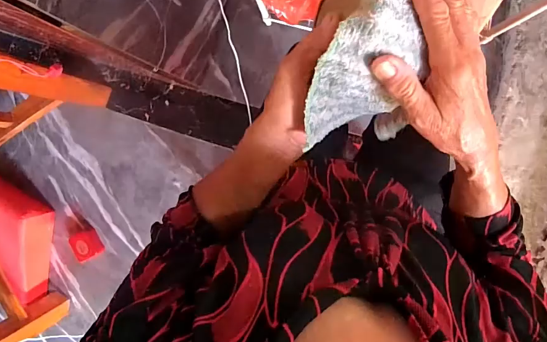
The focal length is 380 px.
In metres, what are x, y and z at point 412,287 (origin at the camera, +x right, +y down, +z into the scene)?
(0.103, 0.093, 0.269)

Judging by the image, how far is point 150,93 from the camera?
1.210 metres

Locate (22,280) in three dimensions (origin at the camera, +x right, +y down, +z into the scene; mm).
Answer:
(-933, 449, 1157)

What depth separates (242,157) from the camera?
1.148ft

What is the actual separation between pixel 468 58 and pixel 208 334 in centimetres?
24.9

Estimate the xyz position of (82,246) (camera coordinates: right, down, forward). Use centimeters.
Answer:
(-67.9, 29.5, 122.4)

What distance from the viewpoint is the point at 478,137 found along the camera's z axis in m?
0.252

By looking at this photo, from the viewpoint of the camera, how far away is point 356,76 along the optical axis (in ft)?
0.825

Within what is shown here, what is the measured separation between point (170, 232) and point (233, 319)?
0.537 ft

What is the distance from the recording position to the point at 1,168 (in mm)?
1270

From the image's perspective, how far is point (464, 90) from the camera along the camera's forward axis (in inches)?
8.99

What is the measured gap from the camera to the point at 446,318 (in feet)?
0.799

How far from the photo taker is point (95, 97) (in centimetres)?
116.0

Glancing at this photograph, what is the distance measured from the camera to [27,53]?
49.02 inches
